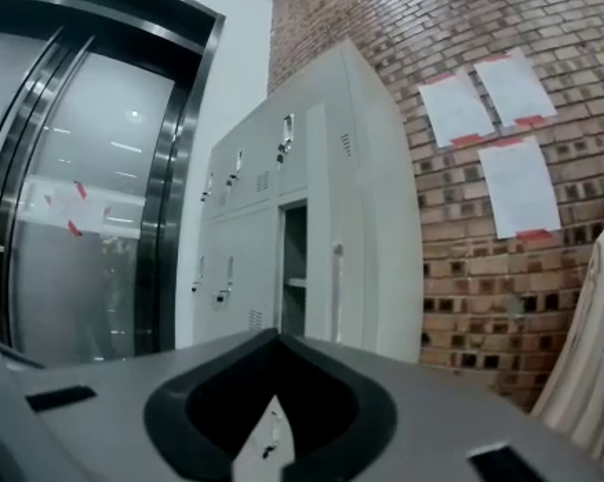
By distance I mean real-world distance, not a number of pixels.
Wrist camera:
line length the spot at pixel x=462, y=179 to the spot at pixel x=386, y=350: 610mm
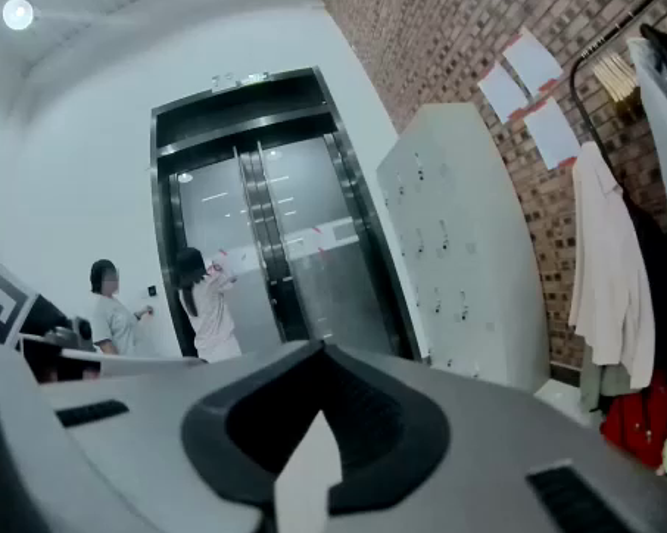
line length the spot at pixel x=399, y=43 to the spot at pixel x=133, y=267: 3228mm
